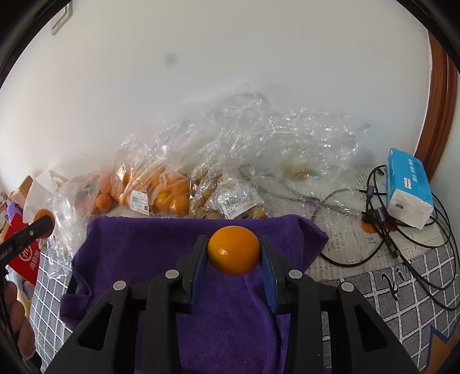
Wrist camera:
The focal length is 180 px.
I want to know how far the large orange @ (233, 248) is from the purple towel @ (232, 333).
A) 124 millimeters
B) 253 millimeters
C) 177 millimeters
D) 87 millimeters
A) 124 millimeters
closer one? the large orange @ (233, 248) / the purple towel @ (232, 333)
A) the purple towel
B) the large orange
B) the large orange
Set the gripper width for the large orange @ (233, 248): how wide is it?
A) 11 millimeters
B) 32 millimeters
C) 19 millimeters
B) 32 millimeters
